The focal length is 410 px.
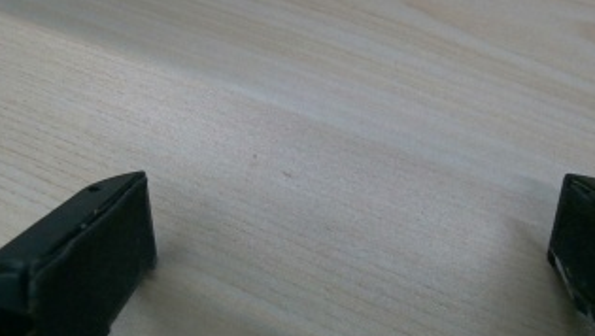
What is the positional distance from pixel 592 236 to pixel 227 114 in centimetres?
9.1

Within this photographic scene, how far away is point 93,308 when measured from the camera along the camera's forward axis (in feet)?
0.211

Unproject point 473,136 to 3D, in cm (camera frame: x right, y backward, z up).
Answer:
(4.9, -11.2, 0.9)

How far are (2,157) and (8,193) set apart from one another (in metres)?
0.012

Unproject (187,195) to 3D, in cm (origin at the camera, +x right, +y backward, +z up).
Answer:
(-2.8, -10.8, -0.7)

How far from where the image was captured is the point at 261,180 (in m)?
0.109

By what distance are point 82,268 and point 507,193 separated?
0.097 metres

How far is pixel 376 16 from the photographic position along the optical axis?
0.133m

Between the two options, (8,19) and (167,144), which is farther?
(8,19)

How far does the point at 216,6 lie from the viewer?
0.137 metres

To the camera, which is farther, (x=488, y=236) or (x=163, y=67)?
(x=163, y=67)

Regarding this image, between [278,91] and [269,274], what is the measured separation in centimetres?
5.3

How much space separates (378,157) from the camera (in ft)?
0.362

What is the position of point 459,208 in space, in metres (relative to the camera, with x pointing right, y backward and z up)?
(0.042, -0.103, -0.010)

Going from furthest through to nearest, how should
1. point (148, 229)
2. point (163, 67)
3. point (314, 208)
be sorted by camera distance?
1. point (163, 67)
2. point (314, 208)
3. point (148, 229)

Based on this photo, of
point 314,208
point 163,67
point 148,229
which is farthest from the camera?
point 163,67

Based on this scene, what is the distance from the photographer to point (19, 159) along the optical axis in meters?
0.114

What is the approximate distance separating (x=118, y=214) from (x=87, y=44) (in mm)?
85

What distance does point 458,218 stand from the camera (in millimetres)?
102

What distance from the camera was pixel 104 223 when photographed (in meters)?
0.067

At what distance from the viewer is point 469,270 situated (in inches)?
3.80

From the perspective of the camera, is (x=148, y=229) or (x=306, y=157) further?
(x=306, y=157)

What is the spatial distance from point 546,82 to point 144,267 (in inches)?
4.81
